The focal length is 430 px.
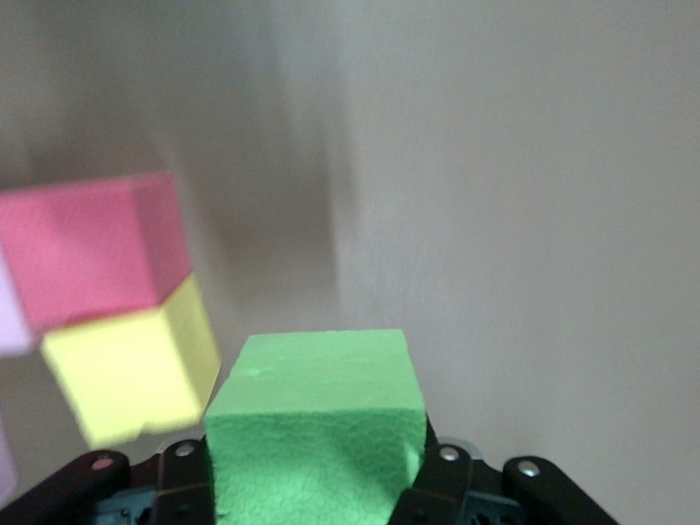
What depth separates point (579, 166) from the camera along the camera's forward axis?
0.261 metres

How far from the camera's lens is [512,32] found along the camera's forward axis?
23.6 cm

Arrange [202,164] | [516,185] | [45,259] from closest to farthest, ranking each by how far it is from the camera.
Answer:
[45,259], [202,164], [516,185]

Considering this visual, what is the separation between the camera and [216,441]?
0.111 m

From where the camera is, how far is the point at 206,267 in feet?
0.837

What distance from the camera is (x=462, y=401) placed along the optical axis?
0.989ft

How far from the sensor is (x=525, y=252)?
0.274 m

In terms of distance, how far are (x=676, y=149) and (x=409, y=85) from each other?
0.176m

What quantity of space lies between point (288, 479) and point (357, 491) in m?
0.019

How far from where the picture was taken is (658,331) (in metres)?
0.302

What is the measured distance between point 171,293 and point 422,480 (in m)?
0.165

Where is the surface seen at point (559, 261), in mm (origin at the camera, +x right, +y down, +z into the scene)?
(136, -3, 278)

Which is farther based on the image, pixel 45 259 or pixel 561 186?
pixel 561 186

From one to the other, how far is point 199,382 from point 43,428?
0.440ft

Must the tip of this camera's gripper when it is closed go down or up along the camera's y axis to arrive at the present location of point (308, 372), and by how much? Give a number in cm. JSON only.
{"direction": "up", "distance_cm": 3.0}

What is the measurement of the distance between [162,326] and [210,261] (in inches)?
2.41

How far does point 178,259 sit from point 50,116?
0.100 metres

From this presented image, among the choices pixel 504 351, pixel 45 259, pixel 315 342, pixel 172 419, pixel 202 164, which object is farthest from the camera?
pixel 504 351

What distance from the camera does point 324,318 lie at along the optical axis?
27.3 cm

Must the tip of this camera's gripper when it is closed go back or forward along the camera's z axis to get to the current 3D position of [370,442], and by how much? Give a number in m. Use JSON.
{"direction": "back", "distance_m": 0.052}

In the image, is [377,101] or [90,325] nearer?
[90,325]

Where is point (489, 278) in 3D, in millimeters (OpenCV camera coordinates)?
(89, 7, 276)

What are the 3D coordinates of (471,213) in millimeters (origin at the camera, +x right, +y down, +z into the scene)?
(73, -33, 263)

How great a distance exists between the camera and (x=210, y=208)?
0.246 meters

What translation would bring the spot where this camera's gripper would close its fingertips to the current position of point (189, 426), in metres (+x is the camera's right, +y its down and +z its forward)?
(-0.100, 0.045, 0.119)

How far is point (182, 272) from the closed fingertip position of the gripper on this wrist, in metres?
0.125
